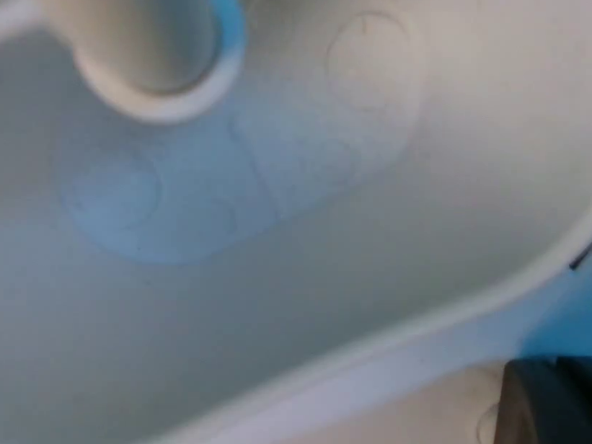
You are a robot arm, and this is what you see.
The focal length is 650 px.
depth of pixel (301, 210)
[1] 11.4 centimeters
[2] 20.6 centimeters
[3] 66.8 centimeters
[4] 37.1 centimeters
1
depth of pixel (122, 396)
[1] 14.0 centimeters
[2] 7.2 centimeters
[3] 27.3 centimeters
2
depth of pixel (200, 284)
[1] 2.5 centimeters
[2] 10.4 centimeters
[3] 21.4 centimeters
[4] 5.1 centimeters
2
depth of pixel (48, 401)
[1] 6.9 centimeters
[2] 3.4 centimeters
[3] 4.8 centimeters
1
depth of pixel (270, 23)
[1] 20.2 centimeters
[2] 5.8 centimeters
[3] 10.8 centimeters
3
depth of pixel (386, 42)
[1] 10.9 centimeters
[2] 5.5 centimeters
1
